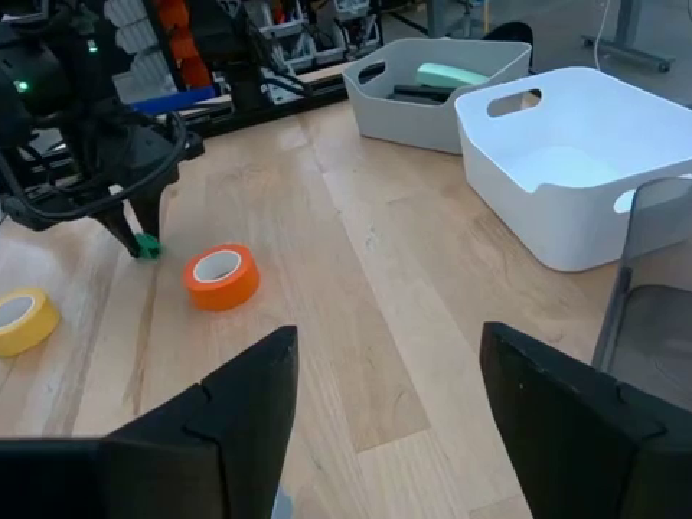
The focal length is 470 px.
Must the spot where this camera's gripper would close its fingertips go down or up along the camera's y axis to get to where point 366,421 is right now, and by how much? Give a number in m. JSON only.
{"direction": "down", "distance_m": 0.081}

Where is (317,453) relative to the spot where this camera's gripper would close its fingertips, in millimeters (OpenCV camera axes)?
(-26, 97, 167)

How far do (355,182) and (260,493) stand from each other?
1.510 feet

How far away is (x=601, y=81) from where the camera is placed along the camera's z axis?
0.424m

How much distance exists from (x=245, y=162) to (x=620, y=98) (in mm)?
426

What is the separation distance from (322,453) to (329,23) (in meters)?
2.284

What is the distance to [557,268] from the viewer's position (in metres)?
0.354

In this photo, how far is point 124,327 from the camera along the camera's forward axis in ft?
1.303

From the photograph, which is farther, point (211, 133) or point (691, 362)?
point (211, 133)

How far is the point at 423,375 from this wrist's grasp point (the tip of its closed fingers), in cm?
20.8

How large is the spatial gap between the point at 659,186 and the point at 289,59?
6.983 feet

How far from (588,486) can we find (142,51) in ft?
10.009

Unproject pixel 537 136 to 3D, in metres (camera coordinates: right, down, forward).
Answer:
(0.197, -0.127, 0.480)

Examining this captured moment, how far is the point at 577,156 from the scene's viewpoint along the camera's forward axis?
46.8 cm

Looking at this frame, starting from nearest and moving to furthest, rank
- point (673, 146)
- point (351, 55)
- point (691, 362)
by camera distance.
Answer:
1. point (691, 362)
2. point (673, 146)
3. point (351, 55)

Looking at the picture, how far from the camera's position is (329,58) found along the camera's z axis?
2.225 metres

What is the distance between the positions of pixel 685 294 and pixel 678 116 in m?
0.139

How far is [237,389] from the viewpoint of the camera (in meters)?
0.071

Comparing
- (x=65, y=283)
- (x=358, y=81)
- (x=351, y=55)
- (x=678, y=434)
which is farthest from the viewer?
(x=351, y=55)

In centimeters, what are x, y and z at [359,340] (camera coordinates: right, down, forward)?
(1.0, 5.9, 33.8)

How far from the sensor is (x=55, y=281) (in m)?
0.473

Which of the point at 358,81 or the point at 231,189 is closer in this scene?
the point at 231,189

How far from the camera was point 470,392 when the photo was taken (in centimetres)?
28.9

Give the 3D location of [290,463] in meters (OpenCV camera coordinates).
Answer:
(-0.033, 0.121, 0.275)

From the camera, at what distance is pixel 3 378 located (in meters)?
0.375

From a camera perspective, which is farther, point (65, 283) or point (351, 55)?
point (351, 55)

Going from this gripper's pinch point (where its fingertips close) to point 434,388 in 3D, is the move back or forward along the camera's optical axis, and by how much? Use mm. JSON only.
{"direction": "forward", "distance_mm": 187}
